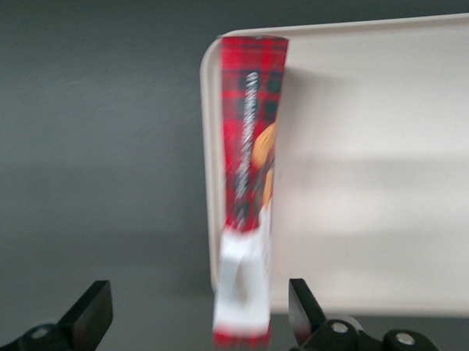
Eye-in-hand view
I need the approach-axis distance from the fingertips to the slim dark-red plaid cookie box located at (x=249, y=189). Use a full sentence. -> Only counting the approach direction, the slim dark-red plaid cookie box located at (x=249, y=189) is forward of the fingertip plane by 1.4 inches.
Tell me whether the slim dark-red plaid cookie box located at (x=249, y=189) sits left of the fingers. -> No
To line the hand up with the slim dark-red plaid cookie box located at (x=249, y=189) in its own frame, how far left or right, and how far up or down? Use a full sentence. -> To line the gripper up with the slim dark-red plaid cookie box located at (x=249, y=189) in its own frame, it should move 1.2 inches to the right and 1.7 inches up.
